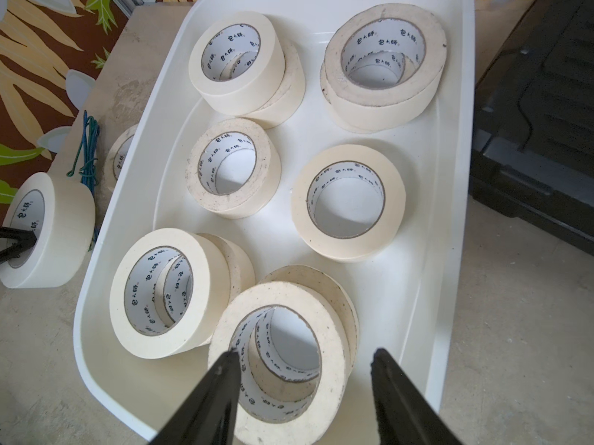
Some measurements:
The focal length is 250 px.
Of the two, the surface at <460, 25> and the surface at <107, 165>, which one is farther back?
surface at <107, 165>

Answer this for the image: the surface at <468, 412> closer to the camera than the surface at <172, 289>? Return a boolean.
True

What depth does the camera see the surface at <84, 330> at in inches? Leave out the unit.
9.6

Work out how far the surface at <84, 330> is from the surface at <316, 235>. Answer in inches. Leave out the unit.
9.4

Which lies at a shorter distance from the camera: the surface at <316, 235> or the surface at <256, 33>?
surface at <316, 235>

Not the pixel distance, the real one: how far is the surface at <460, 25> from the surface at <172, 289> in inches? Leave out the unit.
15.2

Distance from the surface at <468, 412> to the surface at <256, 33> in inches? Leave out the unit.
17.0

